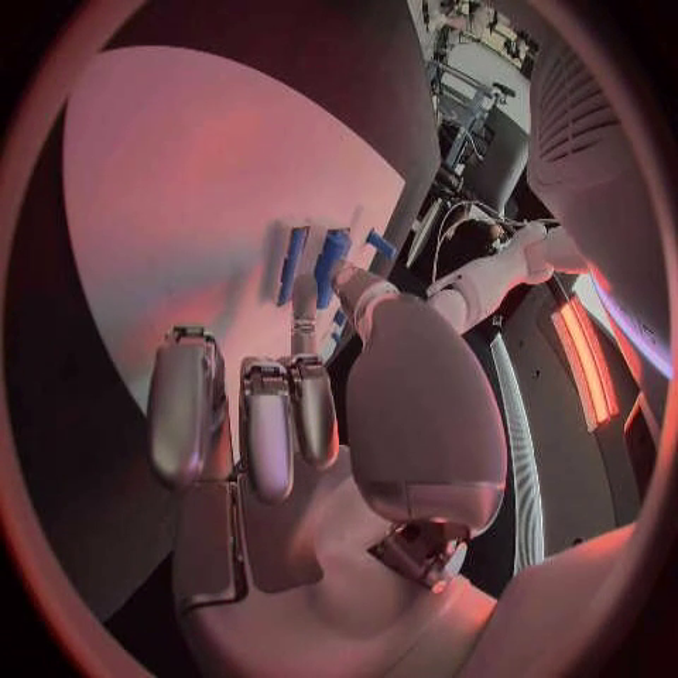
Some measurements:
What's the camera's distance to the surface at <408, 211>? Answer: 0.409 m
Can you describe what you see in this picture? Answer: My robotic hand is reaching toward several blue blocks on a pale, pink-lit surface, with another robotic hand or arm to the right and cluttered equipment in the background.
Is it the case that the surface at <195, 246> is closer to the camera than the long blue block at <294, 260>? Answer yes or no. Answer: Yes
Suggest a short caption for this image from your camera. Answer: Robot hand reaching for blue blocks
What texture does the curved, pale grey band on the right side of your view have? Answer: It is covered in fine, closely spaced ridges or lines.
